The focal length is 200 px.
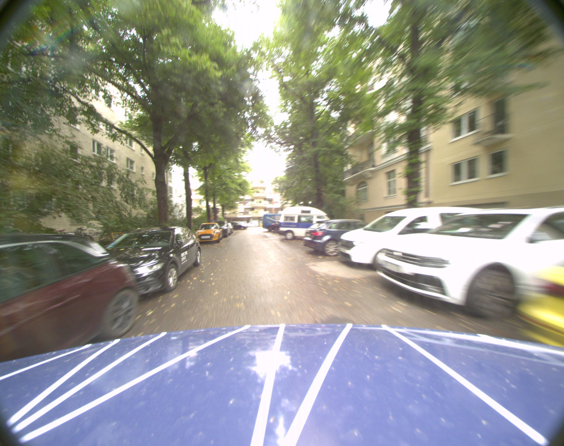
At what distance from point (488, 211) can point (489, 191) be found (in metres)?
1.09

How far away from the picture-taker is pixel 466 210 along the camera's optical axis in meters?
12.3

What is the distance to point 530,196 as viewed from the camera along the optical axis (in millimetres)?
9341

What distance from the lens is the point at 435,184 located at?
1401cm

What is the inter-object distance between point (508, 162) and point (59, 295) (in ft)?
54.1

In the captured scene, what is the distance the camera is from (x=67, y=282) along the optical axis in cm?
229

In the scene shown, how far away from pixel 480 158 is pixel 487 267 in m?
12.8

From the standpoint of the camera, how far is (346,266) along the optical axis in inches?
227

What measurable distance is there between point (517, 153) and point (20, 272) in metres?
16.5

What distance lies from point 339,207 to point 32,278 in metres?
14.2

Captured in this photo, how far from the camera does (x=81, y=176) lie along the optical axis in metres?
7.06

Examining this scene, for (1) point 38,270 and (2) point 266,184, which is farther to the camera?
(2) point 266,184

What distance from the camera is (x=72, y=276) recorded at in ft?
7.66

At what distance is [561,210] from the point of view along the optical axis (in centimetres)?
843

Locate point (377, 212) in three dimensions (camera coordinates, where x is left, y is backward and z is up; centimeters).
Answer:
(-971, -2045, 127)

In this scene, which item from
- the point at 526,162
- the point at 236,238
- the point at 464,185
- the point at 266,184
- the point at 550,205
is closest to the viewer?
the point at 550,205

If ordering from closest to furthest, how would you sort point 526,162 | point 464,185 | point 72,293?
point 72,293
point 526,162
point 464,185

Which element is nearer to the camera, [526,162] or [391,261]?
[391,261]

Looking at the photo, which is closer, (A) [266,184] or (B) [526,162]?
(B) [526,162]

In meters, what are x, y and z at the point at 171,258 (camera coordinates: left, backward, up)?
(2.71, -4.80, -0.80)

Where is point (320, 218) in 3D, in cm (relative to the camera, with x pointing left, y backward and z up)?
(-251, -1337, 49)

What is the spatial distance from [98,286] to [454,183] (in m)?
17.4

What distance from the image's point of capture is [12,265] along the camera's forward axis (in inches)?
69.9
